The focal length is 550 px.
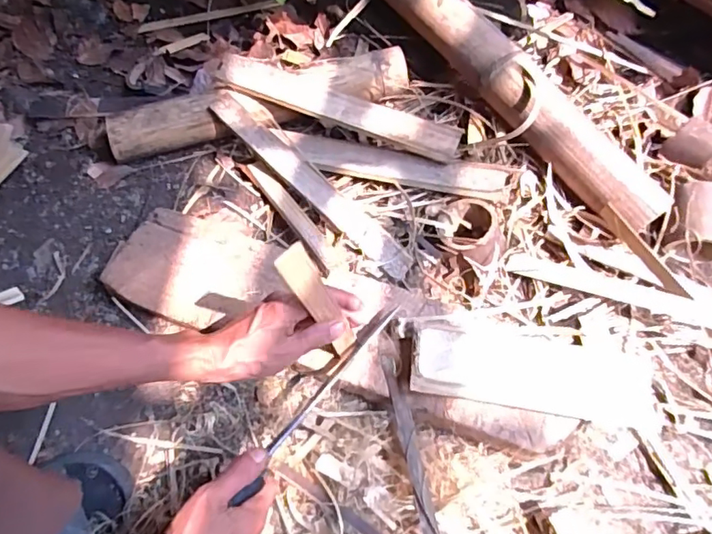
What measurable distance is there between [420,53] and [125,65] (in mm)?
503

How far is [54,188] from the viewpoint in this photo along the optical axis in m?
0.76

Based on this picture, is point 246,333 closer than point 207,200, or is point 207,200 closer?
point 246,333

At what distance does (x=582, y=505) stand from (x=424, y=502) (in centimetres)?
16.0

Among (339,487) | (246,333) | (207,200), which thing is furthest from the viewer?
(207,200)

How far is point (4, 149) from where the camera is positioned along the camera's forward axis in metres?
0.78

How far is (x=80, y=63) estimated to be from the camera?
921mm

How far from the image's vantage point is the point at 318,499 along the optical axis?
56.5 cm

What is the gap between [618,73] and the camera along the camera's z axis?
84.7 centimetres

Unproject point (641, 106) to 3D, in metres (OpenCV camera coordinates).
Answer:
(0.420, -0.240, 0.810)

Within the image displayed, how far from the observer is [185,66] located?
2.841 feet

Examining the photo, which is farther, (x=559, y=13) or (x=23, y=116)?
(x=559, y=13)

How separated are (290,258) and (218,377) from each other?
145 mm

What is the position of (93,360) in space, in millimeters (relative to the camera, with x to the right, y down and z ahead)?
(-201, 70, 416)

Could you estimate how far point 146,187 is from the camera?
0.74m

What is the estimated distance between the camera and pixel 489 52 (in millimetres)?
717

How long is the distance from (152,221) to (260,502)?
13.94 inches

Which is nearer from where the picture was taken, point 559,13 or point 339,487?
point 339,487

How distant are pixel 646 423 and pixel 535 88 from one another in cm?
41.0

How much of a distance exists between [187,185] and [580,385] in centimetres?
54.8

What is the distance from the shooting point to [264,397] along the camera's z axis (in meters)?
0.62

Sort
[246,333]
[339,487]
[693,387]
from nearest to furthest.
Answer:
[246,333]
[339,487]
[693,387]

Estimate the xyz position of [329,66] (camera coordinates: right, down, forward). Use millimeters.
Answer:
(-38, -291, 762)
